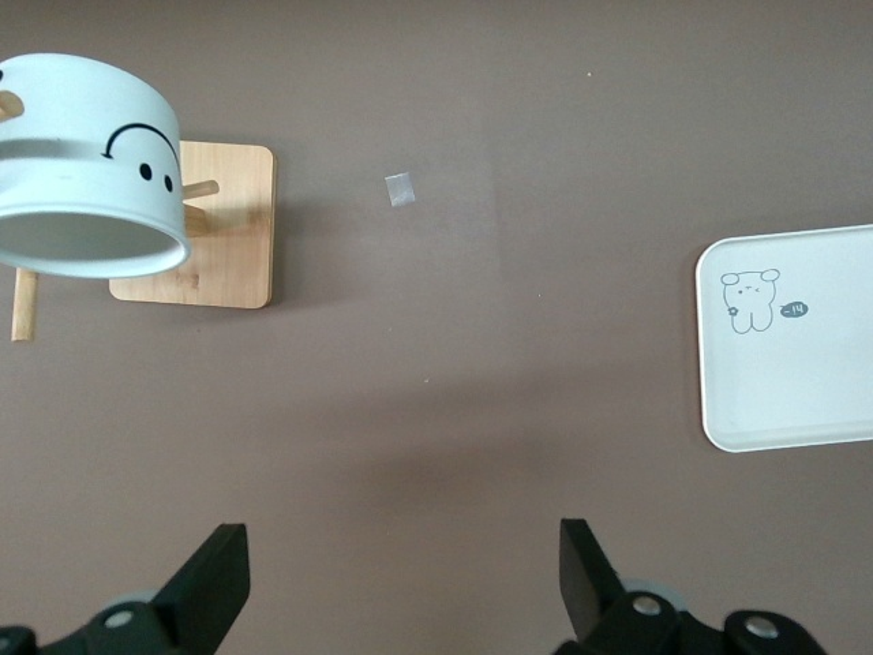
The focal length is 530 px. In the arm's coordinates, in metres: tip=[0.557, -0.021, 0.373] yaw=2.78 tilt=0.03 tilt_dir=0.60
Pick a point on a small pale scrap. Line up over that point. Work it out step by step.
Small pale scrap: pixel (400, 190)
Going straight down, the gripper lands at: (437, 352)
Offset right in the image ≈ -0.035 m
Offset up in the image ≈ 0.163 m
Image right, in the arm's axes = (cos(yaw), sin(yaw)) = (cos(2.78), sin(2.78)) = (-0.935, 0.354)
Image up, in the arm's axes = (-sin(yaw), cos(yaw)) = (-0.354, -0.935)
Move = offset right · image right + offset up · image up = -0.035 · (-0.935, 0.354) + 0.163 · (-0.354, -0.935) = (-0.025, -0.165) m
New position = tip + move = (0.557, -0.021) + (-0.025, -0.165) = (0.532, -0.186) m
Length of the move = √((-0.025)² + (-0.165)²) = 0.167 m
Lined up before the move (within 0.02 m)? 0.167 ≥ 0.02, so no
